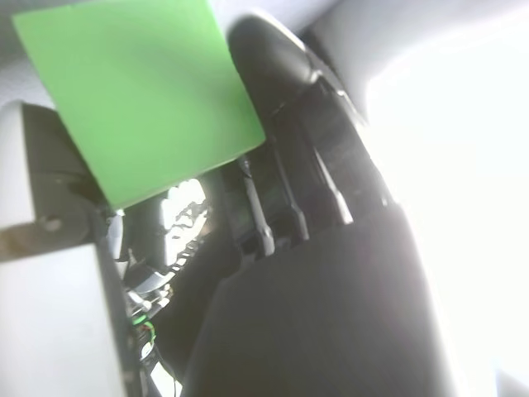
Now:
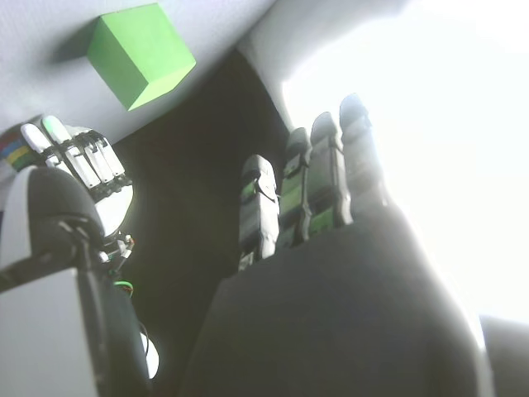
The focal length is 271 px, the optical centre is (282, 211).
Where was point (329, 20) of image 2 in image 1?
out of view
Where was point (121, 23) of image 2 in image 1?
out of view
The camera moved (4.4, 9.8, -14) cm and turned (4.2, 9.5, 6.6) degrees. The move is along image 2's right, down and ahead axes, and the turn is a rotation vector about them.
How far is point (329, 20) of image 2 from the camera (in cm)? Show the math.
Match in image 1: out of view, so can't triangulate
Depth by eye ≈ 43.3 cm
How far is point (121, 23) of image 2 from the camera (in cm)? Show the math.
Match in image 1: out of view, so can't triangulate
Depth by eye ≈ 20.9 cm
